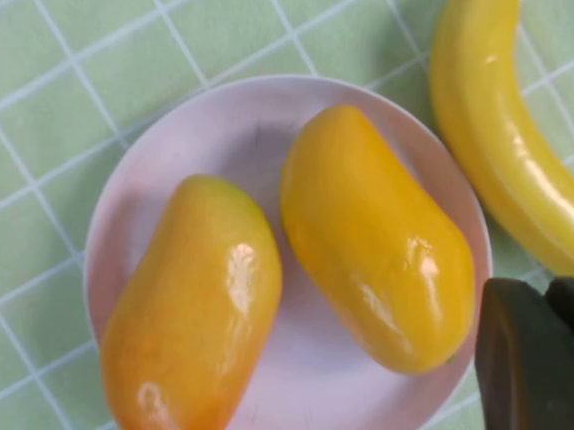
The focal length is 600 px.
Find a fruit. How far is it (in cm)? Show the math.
Pixel: (194, 315)
Edges: (127, 284), (263, 346)
Size in pixels = sqrt((263 - 127)^2 + (346 - 284)^2) = 149 px
True size: about 6.2 cm
Distance from the camera = focal length * true size / size in pixels = 600 * 6.2 / 149 = 25.0 cm
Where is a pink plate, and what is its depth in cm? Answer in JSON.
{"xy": [313, 382], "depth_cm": 29.7}
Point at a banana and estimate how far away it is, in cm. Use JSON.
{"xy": [524, 186], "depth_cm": 25.4}
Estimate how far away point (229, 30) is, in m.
0.289
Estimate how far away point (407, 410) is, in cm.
29.0
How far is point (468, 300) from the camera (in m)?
0.245
